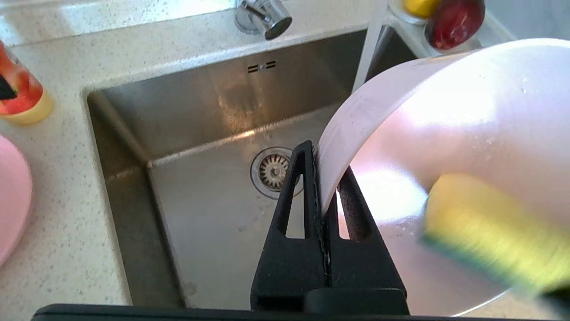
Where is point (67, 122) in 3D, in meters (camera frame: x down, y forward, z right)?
(-0.048, 0.332, -0.253)

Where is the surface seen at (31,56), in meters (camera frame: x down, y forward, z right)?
(-0.138, 0.367, -0.326)

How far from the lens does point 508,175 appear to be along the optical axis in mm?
153

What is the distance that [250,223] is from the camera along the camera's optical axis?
0.545m

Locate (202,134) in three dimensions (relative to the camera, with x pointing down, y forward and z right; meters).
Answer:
(-0.057, 0.552, -0.159)

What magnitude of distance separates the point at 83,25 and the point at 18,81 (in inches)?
5.59

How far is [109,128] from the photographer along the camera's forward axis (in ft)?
1.330

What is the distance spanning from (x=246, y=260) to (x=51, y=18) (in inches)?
17.92

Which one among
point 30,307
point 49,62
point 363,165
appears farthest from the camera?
point 49,62

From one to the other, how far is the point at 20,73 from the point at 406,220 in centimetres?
38.9

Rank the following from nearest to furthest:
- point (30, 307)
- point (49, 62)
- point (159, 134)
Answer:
1. point (30, 307)
2. point (49, 62)
3. point (159, 134)

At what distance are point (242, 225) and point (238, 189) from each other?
0.072 meters

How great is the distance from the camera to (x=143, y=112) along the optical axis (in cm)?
43.8

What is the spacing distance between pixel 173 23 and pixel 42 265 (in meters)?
0.345

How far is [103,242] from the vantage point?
281 millimetres

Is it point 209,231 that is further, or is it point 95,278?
point 209,231

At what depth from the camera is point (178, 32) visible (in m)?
0.418

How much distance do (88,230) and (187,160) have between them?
11.74 inches

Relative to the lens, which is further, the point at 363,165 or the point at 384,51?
the point at 384,51

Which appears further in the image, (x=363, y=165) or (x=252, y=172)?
(x=252, y=172)

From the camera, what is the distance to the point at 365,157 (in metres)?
0.164

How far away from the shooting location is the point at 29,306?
251 mm

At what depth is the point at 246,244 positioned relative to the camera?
1.731 ft
